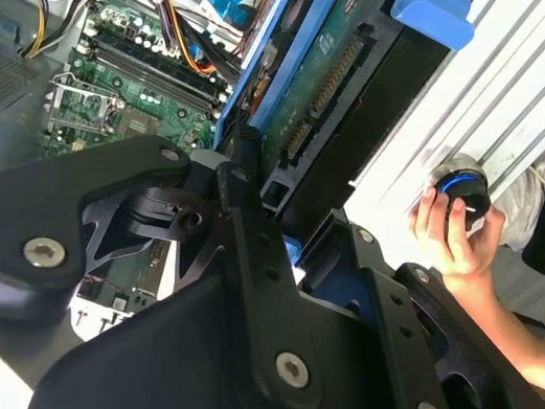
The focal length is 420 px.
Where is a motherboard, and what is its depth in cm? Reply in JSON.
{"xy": [116, 98], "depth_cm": 44.6}
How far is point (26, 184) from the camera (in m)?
0.077
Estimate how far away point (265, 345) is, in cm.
6.5
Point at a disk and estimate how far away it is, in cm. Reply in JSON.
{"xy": [321, 87], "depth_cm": 11.4}
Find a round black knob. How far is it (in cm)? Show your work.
Location: (463, 192)
Edge pixels: (449, 160), (479, 220)
Size in the image = sqrt((479 - 449)^2 + (220 - 160)^2) = 67 px
Actual size ≈ 7.9 cm
Distance from the camera = focal length * actual size / size in the image = 420 * 7.9 / 67 = 49.5 cm
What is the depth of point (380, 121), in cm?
11.4
